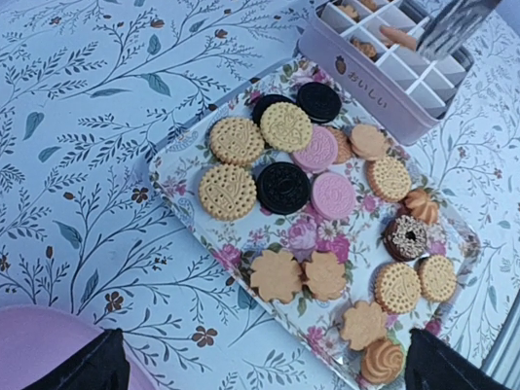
[request] Putting the brown cookie at [366, 319] and the tan round cookie at [227, 191] in a lunchbox without changing their sideways order in the image, on which side does the brown cookie at [366, 319] end up: right or left? Answer in JSON.
[reply] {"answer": "right"}
[request] Would it be a mistake to describe the brown cookie at [366, 319] as being to the left of the tan round cookie at [227, 191] in this photo? Answer in JSON.
[reply] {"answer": "yes"}
